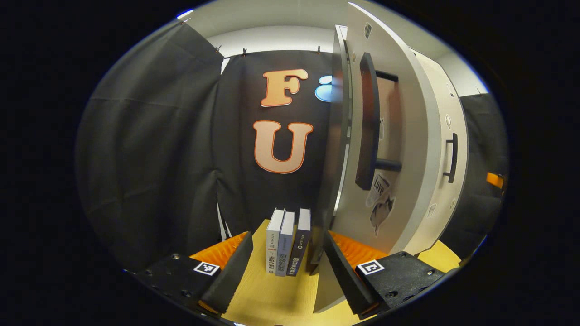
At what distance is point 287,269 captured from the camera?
0.370m

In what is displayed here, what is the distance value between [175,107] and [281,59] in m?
0.742

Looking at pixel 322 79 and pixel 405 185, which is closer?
pixel 405 185

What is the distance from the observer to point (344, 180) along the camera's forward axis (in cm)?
31.8

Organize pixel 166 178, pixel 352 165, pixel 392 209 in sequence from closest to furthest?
pixel 392 209 < pixel 352 165 < pixel 166 178

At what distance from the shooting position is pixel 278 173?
76.0 centimetres

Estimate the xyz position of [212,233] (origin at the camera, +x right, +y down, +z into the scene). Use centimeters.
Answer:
(-45.5, 46.4, 68.0)

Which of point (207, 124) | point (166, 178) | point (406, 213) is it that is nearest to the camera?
point (406, 213)

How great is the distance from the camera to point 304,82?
2.273 feet

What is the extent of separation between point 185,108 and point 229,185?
521mm

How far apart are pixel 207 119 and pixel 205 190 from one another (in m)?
0.426

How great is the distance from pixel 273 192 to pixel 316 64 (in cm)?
93.4

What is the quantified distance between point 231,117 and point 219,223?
741 mm

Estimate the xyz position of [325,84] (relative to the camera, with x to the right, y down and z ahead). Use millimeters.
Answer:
(198, -498, 668)

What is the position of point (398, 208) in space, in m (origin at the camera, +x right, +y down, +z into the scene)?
(0.087, 0.040, 0.088)

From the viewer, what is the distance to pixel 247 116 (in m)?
0.760

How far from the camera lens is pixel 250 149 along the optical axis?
775 millimetres

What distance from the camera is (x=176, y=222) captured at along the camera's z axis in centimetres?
46.9

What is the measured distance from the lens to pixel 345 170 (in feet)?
1.019

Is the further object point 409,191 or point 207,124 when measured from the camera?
point 207,124

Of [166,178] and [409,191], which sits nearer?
[409,191]

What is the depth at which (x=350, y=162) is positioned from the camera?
0.292 meters

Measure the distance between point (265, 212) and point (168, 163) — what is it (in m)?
0.610
